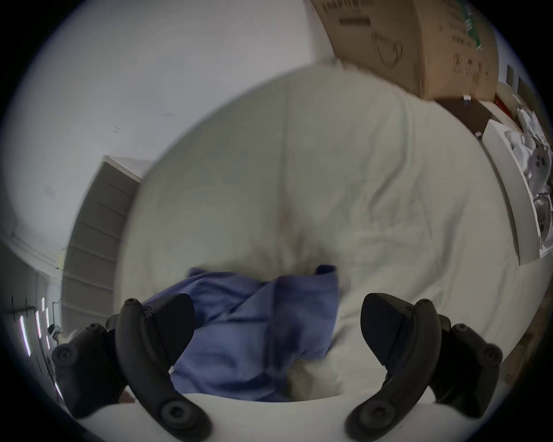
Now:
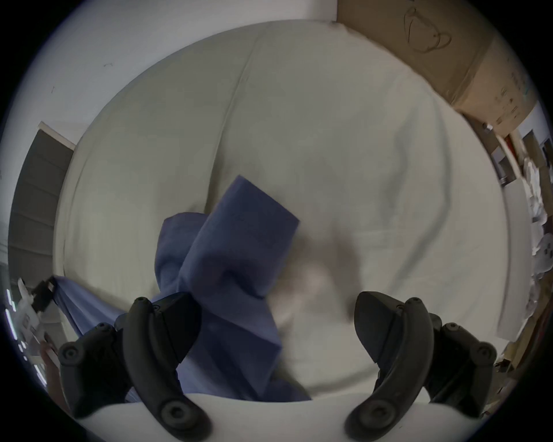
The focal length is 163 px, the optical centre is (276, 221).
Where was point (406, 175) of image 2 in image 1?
[371, 152]
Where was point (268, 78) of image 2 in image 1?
[299, 124]
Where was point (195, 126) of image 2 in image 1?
[269, 153]
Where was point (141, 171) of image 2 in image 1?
[242, 177]
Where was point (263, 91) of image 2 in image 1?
[299, 132]
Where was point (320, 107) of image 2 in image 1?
[326, 134]
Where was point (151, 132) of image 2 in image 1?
[241, 159]
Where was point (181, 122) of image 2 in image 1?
[260, 152]
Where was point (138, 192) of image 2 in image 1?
[243, 185]
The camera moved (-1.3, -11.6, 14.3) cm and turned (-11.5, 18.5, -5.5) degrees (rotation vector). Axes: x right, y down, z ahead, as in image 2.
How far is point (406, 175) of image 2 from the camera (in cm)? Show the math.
In image 1: (371, 152)
Lens distortion: too large to triangulate
Depth ≈ 10.6 cm
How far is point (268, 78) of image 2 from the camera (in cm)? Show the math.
In image 1: (299, 124)
Lens distortion: too large to triangulate
Depth ≈ 14.7 cm
